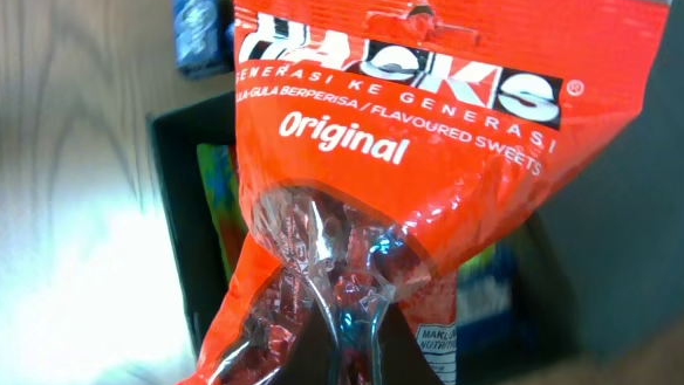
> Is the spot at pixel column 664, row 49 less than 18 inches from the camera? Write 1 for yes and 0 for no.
1
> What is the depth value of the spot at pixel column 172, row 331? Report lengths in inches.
Approximately 10.8 inches
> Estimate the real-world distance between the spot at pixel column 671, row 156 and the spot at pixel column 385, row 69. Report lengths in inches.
Approximately 10.3 inches
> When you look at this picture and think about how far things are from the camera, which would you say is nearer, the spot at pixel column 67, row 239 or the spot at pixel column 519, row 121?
The spot at pixel column 519, row 121
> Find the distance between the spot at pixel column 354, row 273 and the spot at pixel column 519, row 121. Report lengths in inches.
Approximately 2.2 inches
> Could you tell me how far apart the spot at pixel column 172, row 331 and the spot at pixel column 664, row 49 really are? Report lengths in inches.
Approximately 16.8 inches
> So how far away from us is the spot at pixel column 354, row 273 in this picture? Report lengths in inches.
Approximately 3.2 inches
